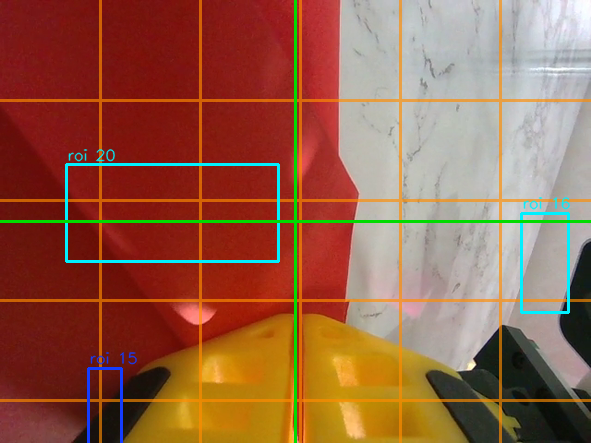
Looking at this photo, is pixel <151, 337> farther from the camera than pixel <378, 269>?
No.
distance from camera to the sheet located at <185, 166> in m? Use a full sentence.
Judging by eye, the sheet located at <185, 166> is 0.059 meters from the camera.
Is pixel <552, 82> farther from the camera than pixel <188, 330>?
Yes.
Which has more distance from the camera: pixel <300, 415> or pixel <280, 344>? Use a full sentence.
Between pixel <280, 344> and pixel <300, 415>, the one lying at greater depth is pixel <300, 415>.
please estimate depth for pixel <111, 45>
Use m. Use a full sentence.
Pixel <111, 45> appears at a camera distance of 0.046 meters.
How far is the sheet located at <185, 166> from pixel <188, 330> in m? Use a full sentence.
Taking depth into account, the sheet located at <185, 166> and pixel <188, 330> are 0.031 meters apart.
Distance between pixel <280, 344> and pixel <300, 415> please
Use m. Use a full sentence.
The distance separating pixel <280, 344> and pixel <300, 415> is roughly 0.044 meters.
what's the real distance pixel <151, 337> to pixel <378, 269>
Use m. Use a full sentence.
Taking depth into account, pixel <151, 337> and pixel <378, 269> are 0.091 meters apart.
